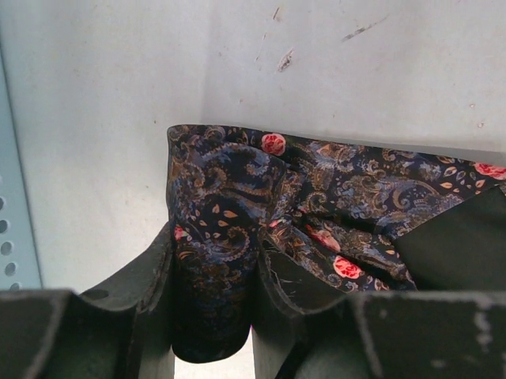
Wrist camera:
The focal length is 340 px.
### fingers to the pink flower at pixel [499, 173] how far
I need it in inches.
Approximately 4.4 in

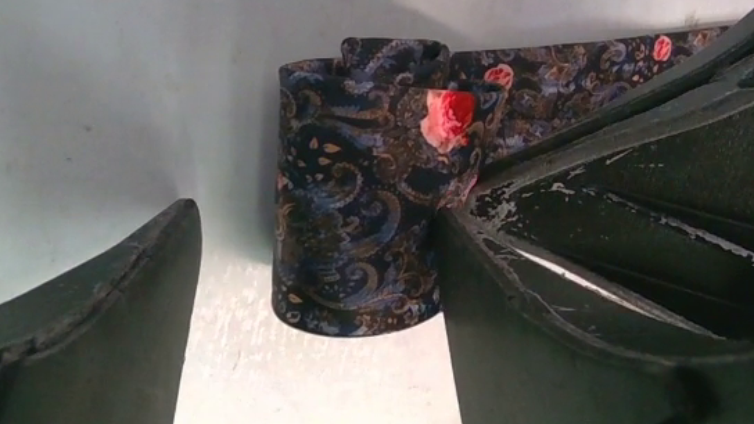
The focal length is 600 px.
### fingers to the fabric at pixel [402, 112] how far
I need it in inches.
Approximately 1.4 in

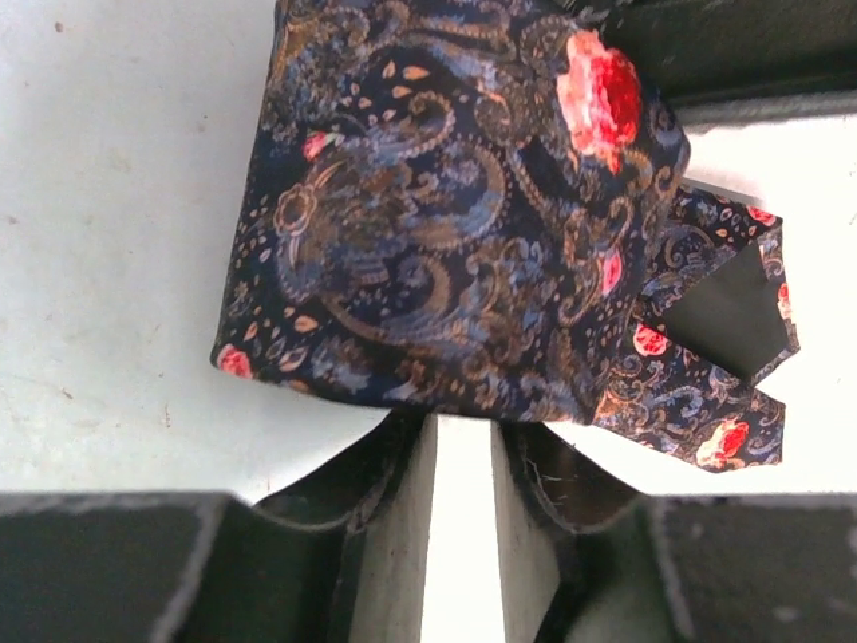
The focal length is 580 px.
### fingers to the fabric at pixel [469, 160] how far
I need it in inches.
Approximately 3.2 in

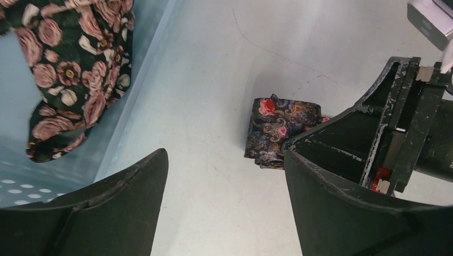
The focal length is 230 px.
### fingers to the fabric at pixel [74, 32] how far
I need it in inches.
Approximately 7.7 in

